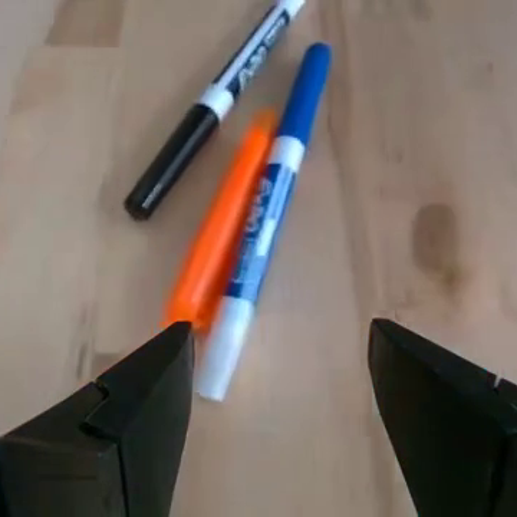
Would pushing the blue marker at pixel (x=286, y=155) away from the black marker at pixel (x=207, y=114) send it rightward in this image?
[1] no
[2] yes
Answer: [2] yes
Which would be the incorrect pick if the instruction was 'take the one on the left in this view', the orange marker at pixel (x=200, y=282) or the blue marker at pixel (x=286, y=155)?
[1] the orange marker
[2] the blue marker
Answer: [2] the blue marker
